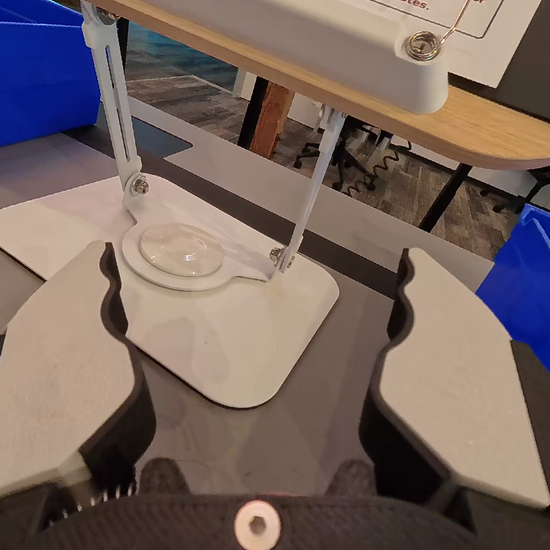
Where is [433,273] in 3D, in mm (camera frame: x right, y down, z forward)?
(45, -1, 110)

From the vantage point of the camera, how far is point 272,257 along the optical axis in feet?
0.933

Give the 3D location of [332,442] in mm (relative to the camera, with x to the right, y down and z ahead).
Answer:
(30, 88, 207)

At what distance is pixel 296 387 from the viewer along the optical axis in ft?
0.741

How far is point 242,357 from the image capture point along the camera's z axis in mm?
226

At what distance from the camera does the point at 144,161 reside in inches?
15.35

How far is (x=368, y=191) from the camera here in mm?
2993

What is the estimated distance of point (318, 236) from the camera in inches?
15.02

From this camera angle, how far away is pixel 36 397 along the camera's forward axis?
0.230 ft

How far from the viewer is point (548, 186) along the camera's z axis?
3.903 metres

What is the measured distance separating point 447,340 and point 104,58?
9.29 inches

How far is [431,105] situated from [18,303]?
0.227 metres

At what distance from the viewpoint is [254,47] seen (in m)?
0.154

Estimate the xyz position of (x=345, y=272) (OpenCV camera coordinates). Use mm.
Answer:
(63, -4, 344)

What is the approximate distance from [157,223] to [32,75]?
0.175 meters
